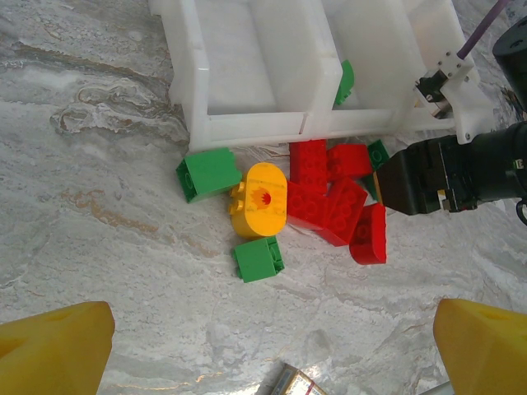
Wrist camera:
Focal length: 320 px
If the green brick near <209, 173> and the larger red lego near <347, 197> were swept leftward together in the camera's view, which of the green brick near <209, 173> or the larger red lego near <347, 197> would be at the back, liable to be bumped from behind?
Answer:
the larger red lego
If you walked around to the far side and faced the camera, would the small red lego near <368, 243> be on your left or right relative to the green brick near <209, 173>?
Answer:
left
